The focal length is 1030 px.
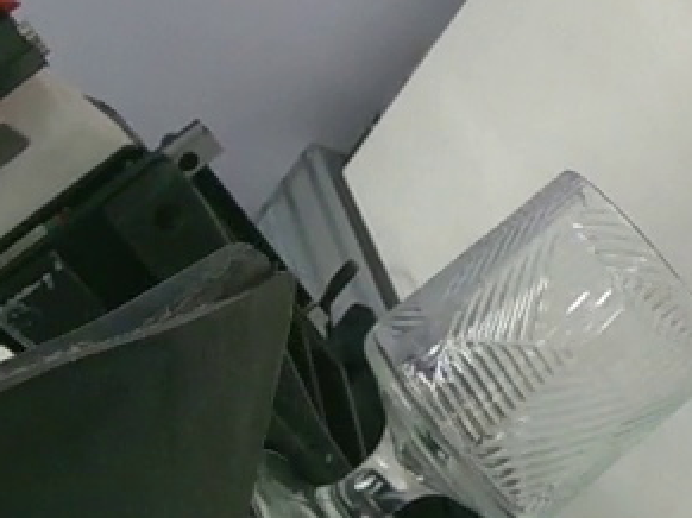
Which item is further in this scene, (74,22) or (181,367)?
(74,22)

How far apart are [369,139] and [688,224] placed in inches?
13.27

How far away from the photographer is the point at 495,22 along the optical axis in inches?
27.19

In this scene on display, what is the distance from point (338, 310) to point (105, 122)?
426 mm

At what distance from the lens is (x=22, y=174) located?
0.939 feet

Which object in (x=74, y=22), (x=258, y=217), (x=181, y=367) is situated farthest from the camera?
(x=258, y=217)

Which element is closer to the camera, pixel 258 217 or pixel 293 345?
pixel 293 345

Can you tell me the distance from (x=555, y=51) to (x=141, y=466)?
55.8 cm

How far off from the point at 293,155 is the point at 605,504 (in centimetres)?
44.7

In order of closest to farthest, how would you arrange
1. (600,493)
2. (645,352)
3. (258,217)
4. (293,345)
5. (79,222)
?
(645,352) < (79,222) < (293,345) < (600,493) < (258,217)

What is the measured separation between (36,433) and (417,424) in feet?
0.558

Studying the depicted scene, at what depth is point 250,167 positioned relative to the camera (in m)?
0.842

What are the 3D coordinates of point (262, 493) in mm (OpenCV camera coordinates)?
(-20, 62, 291)

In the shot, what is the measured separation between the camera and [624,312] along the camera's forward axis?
0.240 m

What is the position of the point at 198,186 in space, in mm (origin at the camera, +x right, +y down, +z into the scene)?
(-42, -22, 316)

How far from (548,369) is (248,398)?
11.9 cm

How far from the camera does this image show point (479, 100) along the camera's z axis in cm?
67.2

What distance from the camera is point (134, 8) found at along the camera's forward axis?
74.4 centimetres

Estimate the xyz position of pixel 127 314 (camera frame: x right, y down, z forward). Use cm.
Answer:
(-2.4, 0.6, 12.4)

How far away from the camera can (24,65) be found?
26.5 cm

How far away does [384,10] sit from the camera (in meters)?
0.781

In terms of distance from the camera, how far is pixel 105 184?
296 millimetres

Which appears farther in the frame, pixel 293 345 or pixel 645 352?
pixel 293 345
